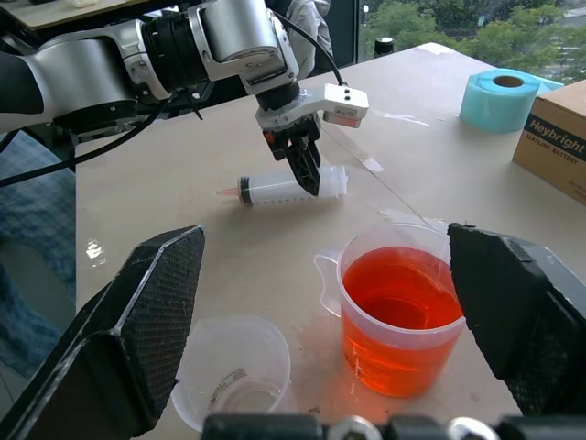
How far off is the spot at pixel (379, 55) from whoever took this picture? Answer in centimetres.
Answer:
Roughly 103.6 centimetres from the viewpoint.
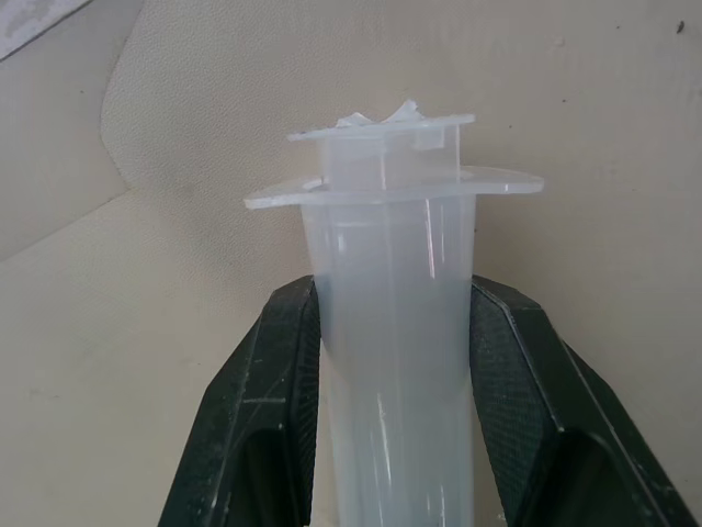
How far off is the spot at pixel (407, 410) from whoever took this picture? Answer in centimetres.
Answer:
Roughly 9.4 centimetres from the viewpoint.
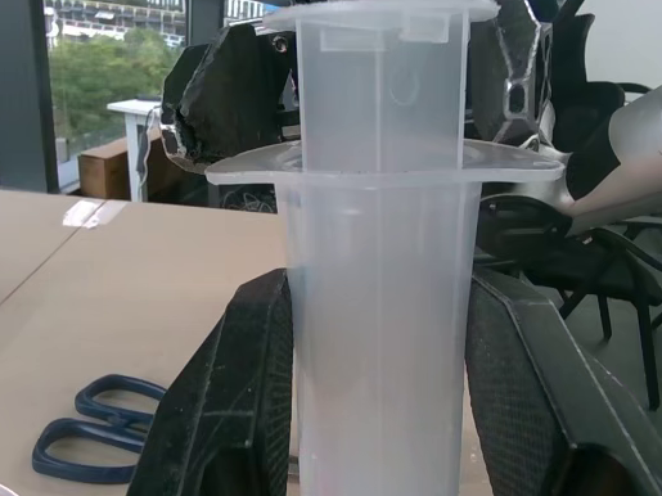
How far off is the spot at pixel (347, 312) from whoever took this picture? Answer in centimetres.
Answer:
Roughly 8.9 centimetres from the viewpoint.
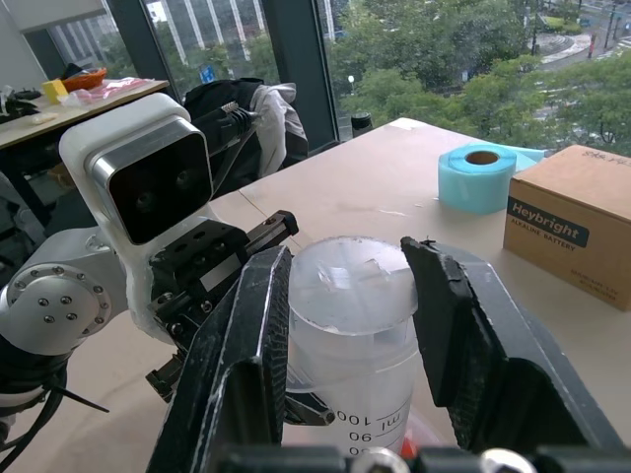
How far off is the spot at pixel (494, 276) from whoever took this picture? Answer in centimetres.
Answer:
Roughly 7.2 centimetres from the viewpoint.
